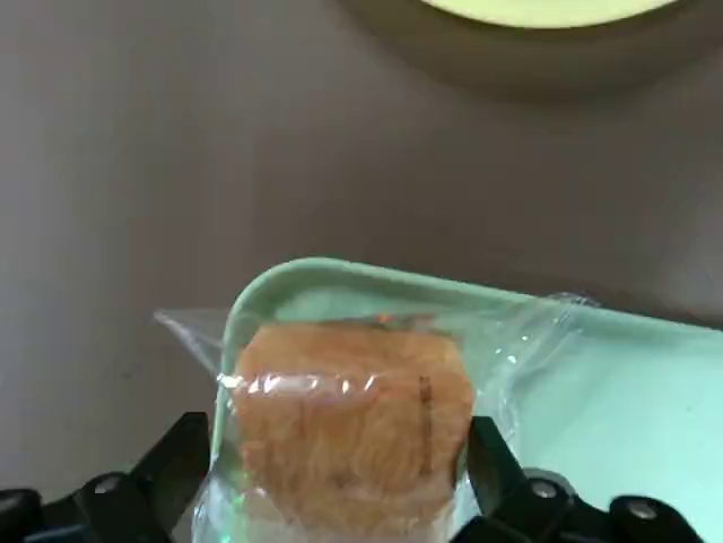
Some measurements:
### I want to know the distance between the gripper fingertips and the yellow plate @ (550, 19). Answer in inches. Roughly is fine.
6 inches

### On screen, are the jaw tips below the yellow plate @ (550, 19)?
yes

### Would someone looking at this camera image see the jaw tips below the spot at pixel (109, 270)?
yes

